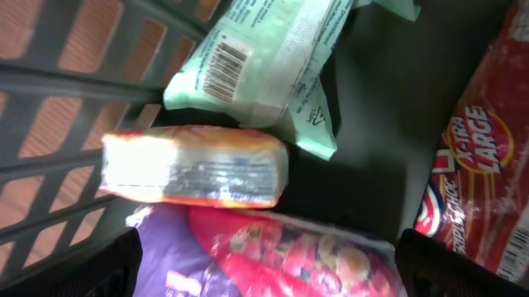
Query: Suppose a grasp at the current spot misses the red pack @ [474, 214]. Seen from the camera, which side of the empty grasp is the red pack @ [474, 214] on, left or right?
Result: right
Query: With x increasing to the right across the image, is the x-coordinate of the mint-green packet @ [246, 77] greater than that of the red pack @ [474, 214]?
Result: no
